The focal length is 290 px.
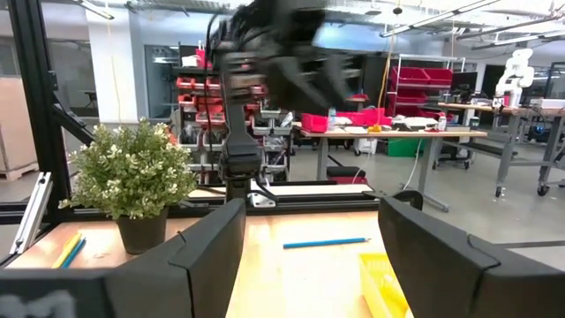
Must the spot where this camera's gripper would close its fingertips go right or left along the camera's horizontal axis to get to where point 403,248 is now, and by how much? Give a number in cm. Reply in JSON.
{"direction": "right", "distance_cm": 2.6}

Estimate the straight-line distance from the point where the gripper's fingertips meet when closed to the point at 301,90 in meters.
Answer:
0.219

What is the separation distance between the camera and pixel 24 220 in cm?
50.0

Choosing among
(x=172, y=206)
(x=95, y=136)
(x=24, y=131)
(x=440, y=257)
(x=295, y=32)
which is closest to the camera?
(x=440, y=257)

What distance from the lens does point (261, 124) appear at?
7.874ft

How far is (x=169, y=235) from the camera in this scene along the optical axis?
54.6cm

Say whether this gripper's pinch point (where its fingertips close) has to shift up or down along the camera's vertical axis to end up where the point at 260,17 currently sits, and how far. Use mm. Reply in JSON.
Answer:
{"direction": "up", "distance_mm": 209}

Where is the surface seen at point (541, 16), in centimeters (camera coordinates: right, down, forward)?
(436.7, -242.7, 477.7)

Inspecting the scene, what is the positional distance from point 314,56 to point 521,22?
6.552 metres

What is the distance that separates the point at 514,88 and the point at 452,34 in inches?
105.06

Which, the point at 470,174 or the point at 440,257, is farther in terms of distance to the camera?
the point at 470,174

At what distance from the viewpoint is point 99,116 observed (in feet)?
15.460

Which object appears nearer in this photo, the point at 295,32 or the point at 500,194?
the point at 295,32

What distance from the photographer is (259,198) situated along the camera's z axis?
67.4cm

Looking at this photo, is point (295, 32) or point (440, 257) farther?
point (295, 32)

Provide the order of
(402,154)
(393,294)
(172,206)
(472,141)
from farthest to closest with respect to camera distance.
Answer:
(402,154) → (472,141) → (172,206) → (393,294)

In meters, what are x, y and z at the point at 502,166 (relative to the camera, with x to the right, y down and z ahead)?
(2.533, 0.081, 3.253)

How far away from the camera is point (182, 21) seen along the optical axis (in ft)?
15.587

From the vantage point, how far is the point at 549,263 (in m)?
2.026

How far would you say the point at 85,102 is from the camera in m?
4.661

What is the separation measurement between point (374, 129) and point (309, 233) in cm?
215.9

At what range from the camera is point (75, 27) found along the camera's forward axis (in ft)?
14.643

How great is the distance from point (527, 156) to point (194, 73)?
4044 millimetres

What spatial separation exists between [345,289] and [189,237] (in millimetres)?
404

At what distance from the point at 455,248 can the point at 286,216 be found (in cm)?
59.2

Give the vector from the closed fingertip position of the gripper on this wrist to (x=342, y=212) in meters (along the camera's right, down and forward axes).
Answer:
(0.128, 0.107, 0.568)

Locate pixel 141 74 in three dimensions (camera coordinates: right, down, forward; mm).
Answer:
(-2416, -1440, 4789)
